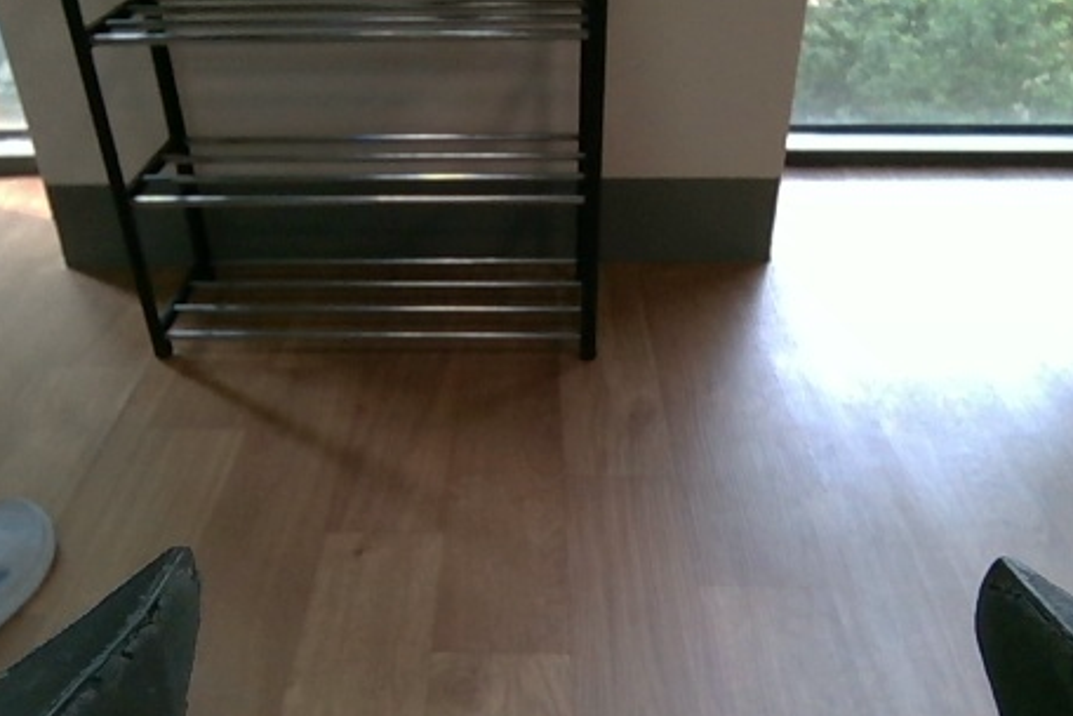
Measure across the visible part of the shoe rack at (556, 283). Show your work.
Physical size ≈ 52.5 cm
Edges: (81, 76), (603, 76)
Size in pixels = 603 − 81 = 522 px
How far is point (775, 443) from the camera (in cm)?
92.7
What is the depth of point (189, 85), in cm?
114.0
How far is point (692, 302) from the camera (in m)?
1.176
